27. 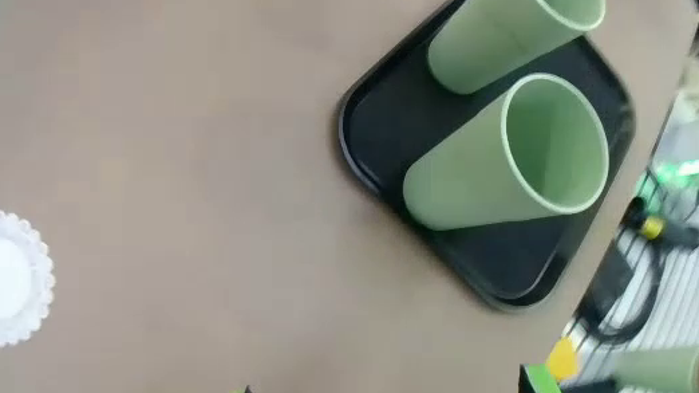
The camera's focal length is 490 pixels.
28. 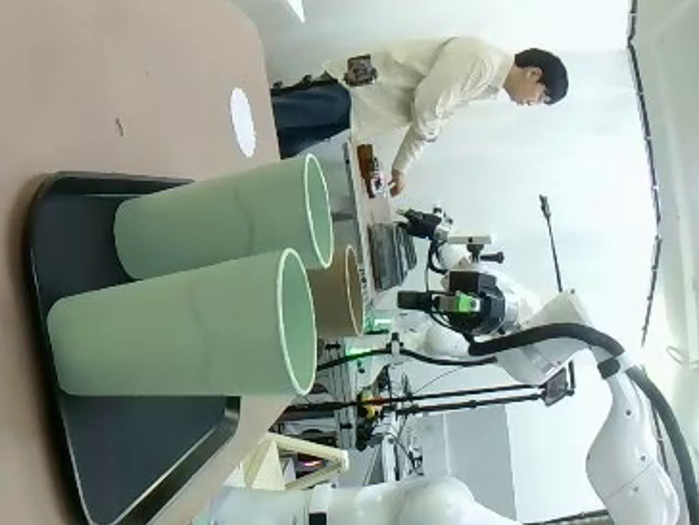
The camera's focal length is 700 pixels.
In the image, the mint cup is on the left.
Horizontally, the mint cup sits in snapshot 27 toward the right.
